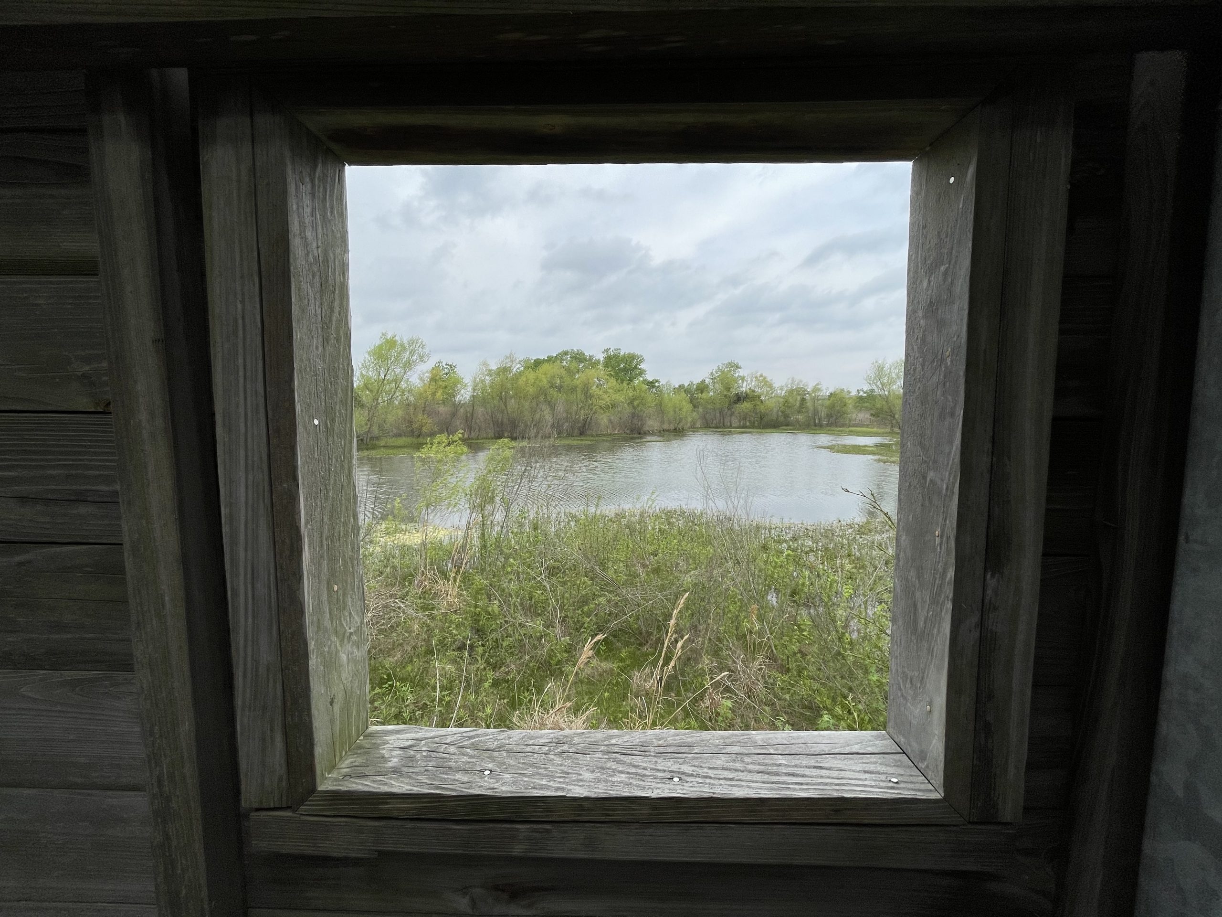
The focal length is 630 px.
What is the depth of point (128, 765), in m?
0.578
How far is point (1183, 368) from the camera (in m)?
0.494
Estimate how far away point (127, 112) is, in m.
0.488
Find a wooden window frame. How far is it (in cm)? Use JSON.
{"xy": [937, 520], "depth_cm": 54.3}
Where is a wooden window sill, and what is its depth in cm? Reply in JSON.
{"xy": [626, 775], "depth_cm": 56.6}
